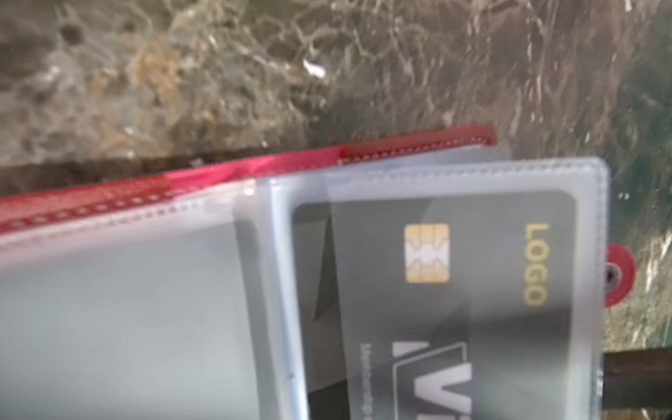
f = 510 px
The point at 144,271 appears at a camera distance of 0.085 m.
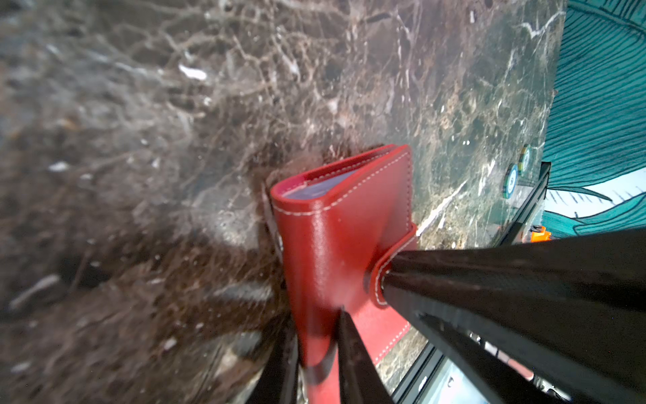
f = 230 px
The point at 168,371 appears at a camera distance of 0.069 m.
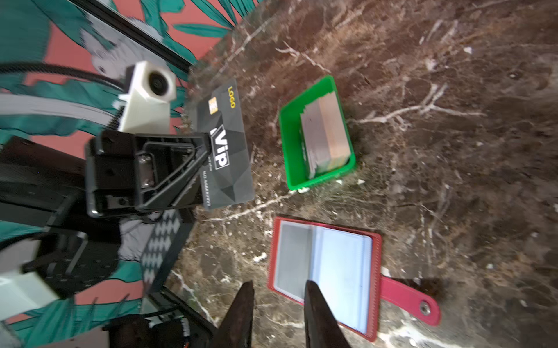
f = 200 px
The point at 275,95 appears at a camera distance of 0.388 m.
